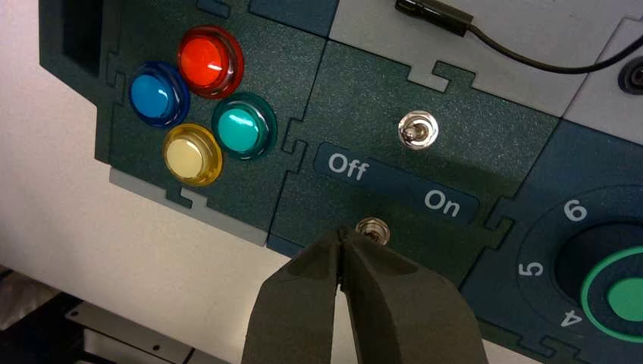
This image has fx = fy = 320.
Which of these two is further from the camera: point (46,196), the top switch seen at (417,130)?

point (46,196)

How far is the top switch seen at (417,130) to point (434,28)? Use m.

0.041

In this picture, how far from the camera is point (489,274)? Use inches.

6.0

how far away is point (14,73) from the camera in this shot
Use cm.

28.5

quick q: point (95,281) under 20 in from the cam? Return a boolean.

True

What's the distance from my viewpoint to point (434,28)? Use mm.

127

